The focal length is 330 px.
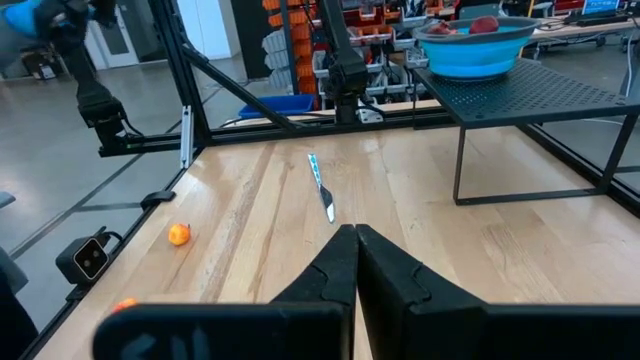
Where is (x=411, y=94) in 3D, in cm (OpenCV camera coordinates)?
(63.1, -60.3, 225.0)

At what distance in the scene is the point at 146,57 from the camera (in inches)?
212.45

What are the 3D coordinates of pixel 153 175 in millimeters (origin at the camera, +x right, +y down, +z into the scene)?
(-1362, -41, 2595)

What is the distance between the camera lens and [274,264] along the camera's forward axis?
1.385ft

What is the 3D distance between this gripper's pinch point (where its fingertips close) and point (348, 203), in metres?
0.413

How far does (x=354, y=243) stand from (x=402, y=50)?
233.2 centimetres

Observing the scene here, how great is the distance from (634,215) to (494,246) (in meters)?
0.201

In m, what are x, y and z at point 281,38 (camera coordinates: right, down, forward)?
(-0.318, -1.130, 2.549)

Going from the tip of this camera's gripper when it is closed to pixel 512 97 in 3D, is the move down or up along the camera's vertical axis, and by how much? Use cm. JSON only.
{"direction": "up", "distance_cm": 14.0}

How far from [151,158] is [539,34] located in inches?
123.63

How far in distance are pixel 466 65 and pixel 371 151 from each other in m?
0.238

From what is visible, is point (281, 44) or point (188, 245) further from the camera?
point (281, 44)

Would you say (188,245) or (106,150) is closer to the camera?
(188,245)

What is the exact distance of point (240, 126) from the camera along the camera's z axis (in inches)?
33.15

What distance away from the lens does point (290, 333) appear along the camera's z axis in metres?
0.034

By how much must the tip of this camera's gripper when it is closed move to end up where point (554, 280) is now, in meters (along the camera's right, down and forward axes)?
(0.246, 0.091, 0.240)

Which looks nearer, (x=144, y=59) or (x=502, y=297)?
(x=502, y=297)

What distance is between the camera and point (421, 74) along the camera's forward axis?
24.35 inches

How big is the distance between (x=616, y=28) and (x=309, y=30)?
1.949m

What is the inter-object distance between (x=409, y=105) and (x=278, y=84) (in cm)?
213.1

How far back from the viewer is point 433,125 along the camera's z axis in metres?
0.749

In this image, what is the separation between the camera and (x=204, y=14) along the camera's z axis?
476.5 cm

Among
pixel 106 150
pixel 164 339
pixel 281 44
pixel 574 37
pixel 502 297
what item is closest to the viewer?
pixel 164 339

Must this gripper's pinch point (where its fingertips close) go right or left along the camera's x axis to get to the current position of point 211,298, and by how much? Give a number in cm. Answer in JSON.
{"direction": "left", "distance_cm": 14.3}

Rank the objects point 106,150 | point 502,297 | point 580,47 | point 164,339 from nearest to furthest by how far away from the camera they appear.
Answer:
point 164,339 < point 502,297 < point 106,150 < point 580,47

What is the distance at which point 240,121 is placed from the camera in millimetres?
891

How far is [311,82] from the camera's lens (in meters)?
2.704
